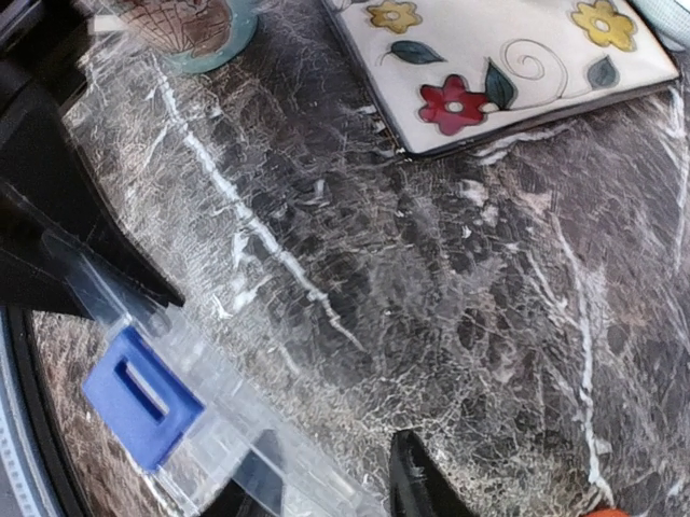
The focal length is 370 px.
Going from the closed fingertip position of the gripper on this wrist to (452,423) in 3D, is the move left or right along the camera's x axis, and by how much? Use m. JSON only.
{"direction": "right", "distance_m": 0.057}

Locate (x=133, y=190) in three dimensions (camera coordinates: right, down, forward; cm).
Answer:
(-13.9, -4.8, 22.6)

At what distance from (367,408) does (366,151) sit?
0.135 meters

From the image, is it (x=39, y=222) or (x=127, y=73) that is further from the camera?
(x=127, y=73)

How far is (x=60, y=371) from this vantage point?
0.217 m

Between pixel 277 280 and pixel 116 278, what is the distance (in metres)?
0.111

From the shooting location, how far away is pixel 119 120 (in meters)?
0.244

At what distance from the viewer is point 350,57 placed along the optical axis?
190 millimetres

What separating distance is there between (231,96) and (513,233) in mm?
192

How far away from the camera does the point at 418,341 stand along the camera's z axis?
0.174 meters

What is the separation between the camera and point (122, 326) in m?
0.072

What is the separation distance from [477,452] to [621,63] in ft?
0.804

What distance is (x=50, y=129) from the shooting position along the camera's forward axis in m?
0.061

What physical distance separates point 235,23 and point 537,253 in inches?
9.08

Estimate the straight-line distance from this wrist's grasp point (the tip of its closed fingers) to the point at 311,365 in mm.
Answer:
90

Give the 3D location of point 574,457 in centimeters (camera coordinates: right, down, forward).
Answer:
(12.5, 10.3, 14.6)

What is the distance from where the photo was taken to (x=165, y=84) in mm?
239

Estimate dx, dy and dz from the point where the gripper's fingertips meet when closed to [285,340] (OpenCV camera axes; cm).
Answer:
(-2.6, -1.0, 9.4)

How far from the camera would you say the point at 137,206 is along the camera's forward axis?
0.731ft

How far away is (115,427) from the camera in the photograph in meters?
0.061

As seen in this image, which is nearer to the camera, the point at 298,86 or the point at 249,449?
the point at 249,449

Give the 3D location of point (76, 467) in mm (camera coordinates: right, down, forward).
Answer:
(-197, 159, 202)

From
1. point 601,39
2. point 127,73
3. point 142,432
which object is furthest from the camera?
point 127,73

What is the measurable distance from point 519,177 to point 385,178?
0.073 m

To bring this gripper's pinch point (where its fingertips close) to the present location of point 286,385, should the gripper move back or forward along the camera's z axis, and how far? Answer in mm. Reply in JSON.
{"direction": "forward", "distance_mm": 90}

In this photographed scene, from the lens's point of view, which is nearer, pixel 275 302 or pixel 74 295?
pixel 74 295

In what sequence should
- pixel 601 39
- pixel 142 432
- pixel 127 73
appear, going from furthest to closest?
pixel 127 73, pixel 601 39, pixel 142 432
